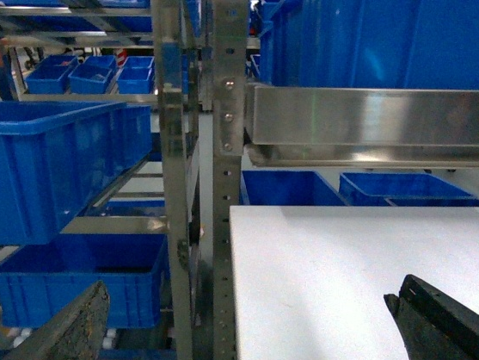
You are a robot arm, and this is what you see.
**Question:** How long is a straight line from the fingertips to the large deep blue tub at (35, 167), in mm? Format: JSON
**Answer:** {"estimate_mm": 449}

